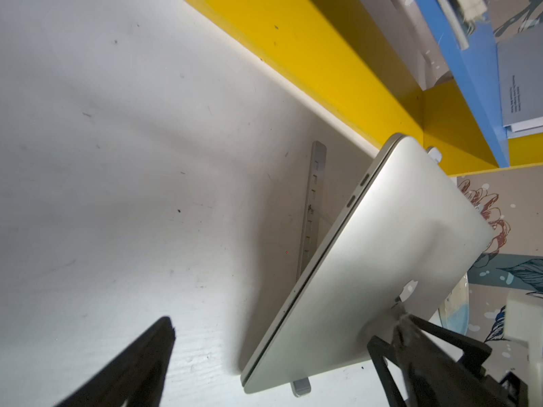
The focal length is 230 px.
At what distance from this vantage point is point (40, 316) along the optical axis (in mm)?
132

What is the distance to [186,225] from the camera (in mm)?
180

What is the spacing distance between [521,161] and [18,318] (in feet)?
1.97

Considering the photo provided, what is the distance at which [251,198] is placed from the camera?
0.22m

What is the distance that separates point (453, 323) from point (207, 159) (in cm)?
65.6

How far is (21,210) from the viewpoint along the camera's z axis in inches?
5.13

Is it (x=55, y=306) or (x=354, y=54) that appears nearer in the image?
(x=55, y=306)

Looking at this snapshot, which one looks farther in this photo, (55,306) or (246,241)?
(246,241)

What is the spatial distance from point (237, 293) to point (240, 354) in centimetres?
4.7

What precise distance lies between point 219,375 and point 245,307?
1.95 inches

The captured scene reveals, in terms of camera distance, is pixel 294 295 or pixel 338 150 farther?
pixel 338 150

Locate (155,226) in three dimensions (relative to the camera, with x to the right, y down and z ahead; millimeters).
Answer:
(-81, 15, 168)

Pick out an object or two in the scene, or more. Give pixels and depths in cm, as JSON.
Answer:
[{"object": "stand", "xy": [311, 211], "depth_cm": 26.3}]

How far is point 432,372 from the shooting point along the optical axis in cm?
7.2

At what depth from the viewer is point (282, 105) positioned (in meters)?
0.25

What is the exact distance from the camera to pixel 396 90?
0.41m

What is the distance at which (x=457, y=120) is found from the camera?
42.3 centimetres

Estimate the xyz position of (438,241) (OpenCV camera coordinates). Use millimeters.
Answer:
(163, 35, 213)
